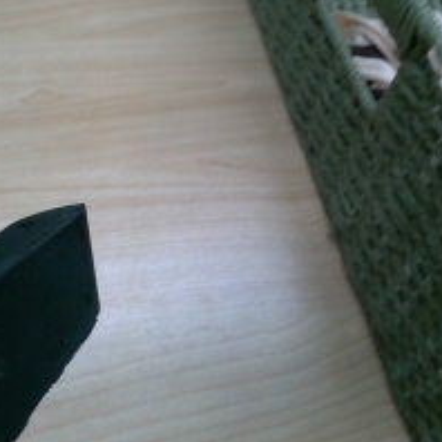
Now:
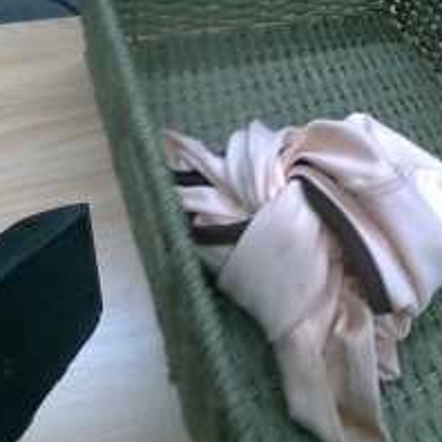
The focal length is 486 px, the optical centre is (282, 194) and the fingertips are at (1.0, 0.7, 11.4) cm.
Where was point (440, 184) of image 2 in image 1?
out of view
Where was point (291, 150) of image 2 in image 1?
out of view
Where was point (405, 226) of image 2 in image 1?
out of view
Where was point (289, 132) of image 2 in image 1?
out of view
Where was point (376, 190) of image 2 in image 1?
out of view
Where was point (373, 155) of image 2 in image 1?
out of view
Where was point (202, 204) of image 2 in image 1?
[378, 73]
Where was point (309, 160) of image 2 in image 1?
out of view
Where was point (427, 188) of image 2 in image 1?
out of view
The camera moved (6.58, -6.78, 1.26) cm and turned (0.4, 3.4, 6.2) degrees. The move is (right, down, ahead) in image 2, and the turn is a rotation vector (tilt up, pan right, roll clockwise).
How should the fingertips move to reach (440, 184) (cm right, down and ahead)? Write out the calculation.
Match in image 1: out of view, so can't triangulate
Estimated depth: about 23.7 cm
Right of the camera = (x - centre x) * depth / focal length = (440 - 282) * 23.7 / 486 = 7.7 cm
Down from the camera = (y - centre y) * depth / focal length = (184 - 194) * 23.7 / 486 = -0.5 cm
From the fingertips = (right, down, depth) - fingertips = (7.7, -0.5, 23.7) - (1.0, 0.7, 11.4) = (6.7, -1.2, 12.3) cm
Between the fingers? no
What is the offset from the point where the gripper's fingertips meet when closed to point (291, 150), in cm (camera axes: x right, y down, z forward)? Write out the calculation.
Match in image 1: out of view, so can't triangulate
Estimated depth: about 22.7 cm
Right of the camera = (x - centre x) * depth / focal length = (291 - 282) * 22.7 / 486 = 0.4 cm
Down from the camera = (y - centre y) * depth / focal length = (150 - 194) * 22.7 / 486 = -2.1 cm
From the fingertips = (right, down, depth) - fingertips = (0.4, -2.1, 22.7) - (1.0, 0.7, 11.4) = (-0.6, -2.8, 11.3) cm
Between the fingers? no
